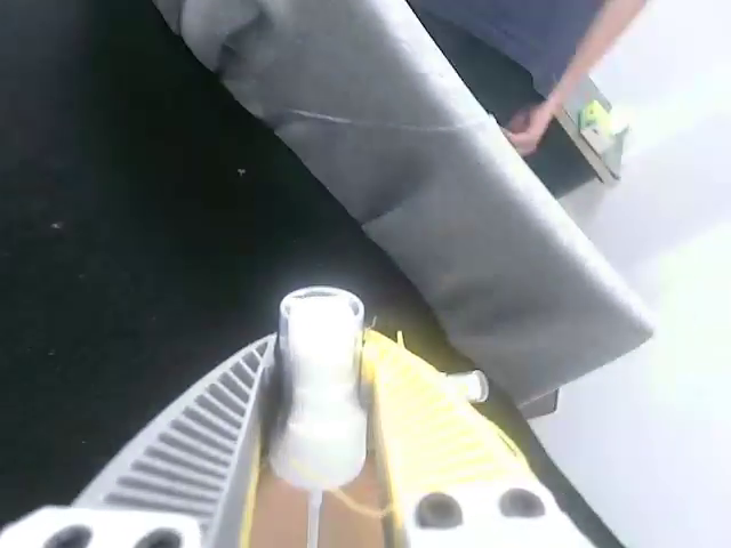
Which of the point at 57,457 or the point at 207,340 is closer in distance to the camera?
the point at 57,457

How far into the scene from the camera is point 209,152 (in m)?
0.471

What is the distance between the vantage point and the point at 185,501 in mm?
80

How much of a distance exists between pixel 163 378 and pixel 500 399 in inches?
14.36

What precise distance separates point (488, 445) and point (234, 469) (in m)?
0.044

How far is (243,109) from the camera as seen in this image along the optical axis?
528 millimetres

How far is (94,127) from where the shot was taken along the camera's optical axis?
409mm

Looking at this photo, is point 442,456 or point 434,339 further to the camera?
point 434,339

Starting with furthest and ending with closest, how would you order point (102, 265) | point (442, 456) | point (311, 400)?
1. point (102, 265)
2. point (311, 400)
3. point (442, 456)

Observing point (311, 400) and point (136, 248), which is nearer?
point (311, 400)

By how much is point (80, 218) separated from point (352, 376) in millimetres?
316

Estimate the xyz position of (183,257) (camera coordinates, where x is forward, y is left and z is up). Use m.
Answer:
(0.405, 0.134, 0.008)

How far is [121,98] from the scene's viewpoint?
0.437 meters

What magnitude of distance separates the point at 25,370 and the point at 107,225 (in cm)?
12.0

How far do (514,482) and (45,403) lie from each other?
11.75 inches

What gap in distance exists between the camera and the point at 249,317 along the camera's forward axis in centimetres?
41.5

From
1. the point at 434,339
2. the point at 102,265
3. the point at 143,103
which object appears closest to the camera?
the point at 102,265

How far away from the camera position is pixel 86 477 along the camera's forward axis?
291 millimetres

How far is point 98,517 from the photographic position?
0.228ft

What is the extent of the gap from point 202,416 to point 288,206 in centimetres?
42.0

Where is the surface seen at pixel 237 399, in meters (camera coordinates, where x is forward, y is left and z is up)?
(0.105, 0.024, -0.026)

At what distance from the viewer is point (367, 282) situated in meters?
0.527

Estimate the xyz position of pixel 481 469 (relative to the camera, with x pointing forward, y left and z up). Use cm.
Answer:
(8.6, -2.1, -3.3)
